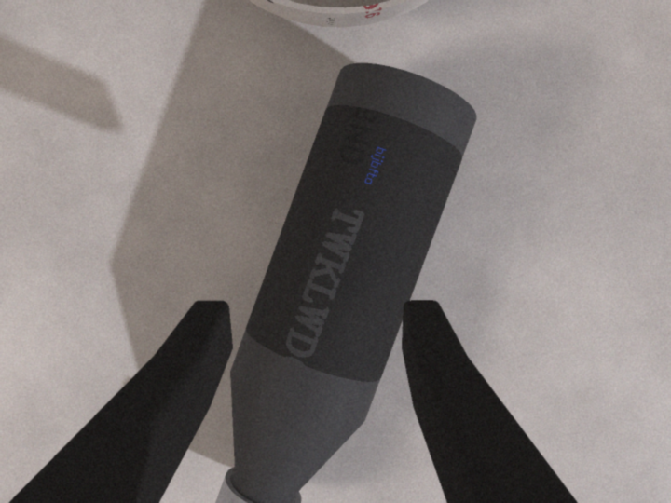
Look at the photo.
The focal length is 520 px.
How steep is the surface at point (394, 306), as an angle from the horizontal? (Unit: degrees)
Around 49°.

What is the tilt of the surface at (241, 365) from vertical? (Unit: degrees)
Around 32°.

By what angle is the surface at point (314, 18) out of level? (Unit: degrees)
Around 83°.

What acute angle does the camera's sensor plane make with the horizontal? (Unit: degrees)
Around 1°.

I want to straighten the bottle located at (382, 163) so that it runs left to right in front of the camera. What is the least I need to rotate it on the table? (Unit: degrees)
Around 70°.

